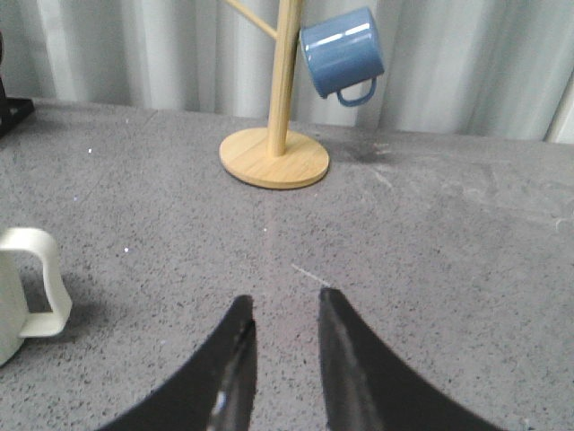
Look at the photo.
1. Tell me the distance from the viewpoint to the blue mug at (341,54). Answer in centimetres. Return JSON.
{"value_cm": 40.8}
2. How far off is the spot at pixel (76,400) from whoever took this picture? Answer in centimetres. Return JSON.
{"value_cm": 25.6}
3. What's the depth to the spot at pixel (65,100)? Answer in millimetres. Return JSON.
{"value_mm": 621}
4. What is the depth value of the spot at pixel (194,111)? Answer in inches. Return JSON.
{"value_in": 24.5}
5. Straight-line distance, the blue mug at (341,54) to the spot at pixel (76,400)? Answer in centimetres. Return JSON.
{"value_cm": 34.0}
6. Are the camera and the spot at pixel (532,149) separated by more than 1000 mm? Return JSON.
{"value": false}
